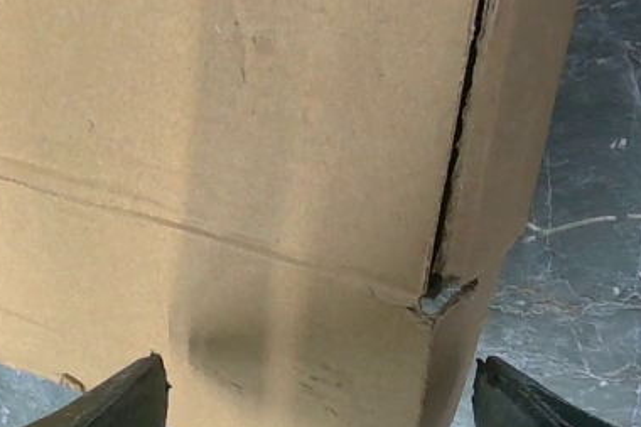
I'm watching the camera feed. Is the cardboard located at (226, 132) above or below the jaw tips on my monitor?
above
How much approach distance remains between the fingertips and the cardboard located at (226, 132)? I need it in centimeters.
2.5
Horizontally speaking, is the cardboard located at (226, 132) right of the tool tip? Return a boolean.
false
